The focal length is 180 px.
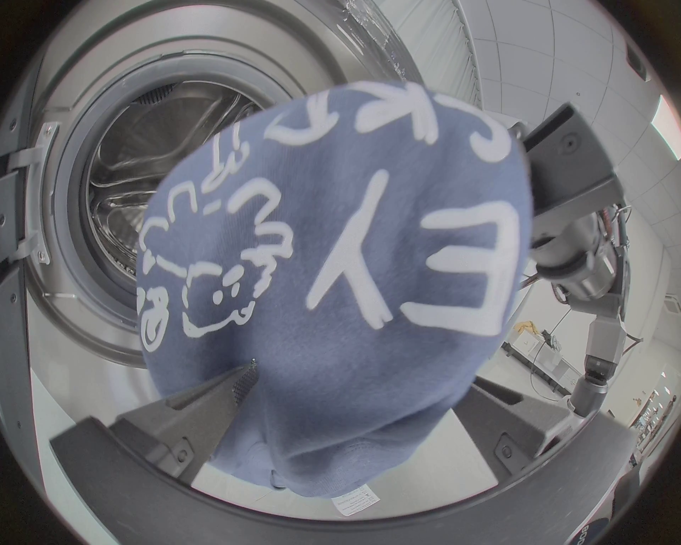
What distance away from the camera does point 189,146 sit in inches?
10.64

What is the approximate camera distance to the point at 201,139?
0.28 metres

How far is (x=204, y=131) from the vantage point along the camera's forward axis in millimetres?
275
